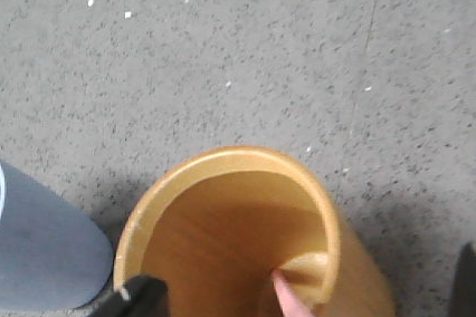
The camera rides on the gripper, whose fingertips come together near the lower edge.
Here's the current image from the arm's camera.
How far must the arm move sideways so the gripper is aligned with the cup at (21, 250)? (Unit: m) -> left: 0.137
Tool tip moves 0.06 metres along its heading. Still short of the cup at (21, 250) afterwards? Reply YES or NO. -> YES
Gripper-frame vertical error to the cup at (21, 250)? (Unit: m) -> down: 0.065
